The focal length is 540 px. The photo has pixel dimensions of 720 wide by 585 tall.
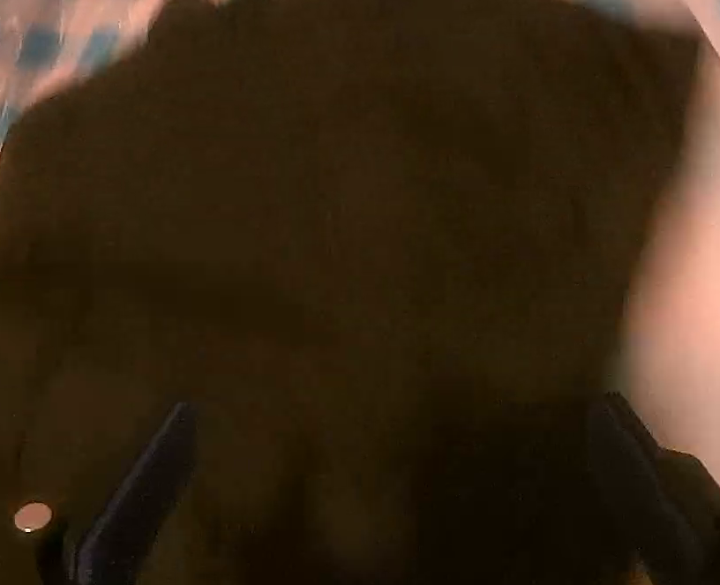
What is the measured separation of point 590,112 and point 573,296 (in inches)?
3.59

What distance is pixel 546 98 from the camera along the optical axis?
0.231 m

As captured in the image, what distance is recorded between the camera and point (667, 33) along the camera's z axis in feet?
0.719

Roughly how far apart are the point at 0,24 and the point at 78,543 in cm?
76.9

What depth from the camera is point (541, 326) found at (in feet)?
0.619

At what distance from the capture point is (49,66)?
596mm

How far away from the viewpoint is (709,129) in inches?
7.51

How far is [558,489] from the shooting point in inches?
6.38

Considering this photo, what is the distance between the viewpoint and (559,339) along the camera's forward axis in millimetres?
184

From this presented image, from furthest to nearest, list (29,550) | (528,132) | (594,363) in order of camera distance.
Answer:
(528,132)
(594,363)
(29,550)

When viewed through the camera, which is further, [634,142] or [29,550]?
[634,142]

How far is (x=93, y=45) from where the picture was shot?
57.2 cm

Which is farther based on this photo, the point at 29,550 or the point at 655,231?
the point at 655,231

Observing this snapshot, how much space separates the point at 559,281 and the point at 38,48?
713mm

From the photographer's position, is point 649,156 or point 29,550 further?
point 649,156

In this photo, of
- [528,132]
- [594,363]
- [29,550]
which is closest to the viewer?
[29,550]

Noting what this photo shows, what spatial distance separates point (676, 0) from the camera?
224 mm

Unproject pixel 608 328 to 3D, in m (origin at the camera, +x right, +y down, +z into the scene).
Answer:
(0.088, 0.014, 0.180)

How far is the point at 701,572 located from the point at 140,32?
2.198ft

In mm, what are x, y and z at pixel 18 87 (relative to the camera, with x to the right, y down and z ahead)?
(-453, -258, 578)

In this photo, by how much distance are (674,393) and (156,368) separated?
0.694 feet

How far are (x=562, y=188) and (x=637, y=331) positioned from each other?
0.068 m

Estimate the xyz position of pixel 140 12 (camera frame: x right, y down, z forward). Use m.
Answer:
(-0.270, -0.331, 0.559)
